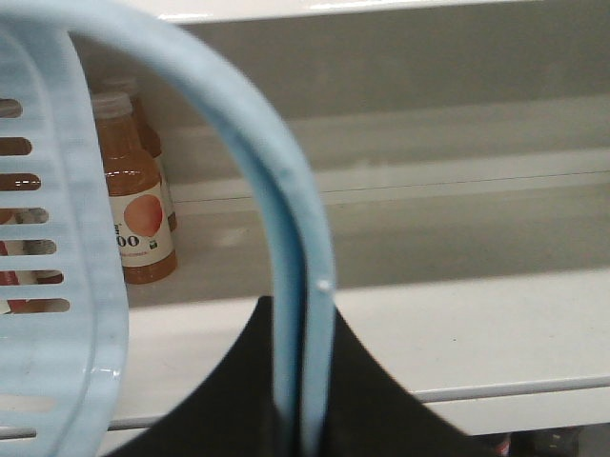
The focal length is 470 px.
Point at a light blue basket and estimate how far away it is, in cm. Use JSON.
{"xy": [64, 357], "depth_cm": 23.7}
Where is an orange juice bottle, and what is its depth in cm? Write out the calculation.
Position in the image: (147, 251)
Edges: (114, 92), (153, 281)
Size in pixels = √((153 - 114)² + (281 - 92)²) = 193 px
Real size ≈ 19.2 cm
Depth = focal length · real size / size in pixels = 470 · 19.2 / 193 = 46.8 cm
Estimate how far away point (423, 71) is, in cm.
58.5
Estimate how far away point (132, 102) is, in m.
0.499
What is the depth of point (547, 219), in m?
0.579
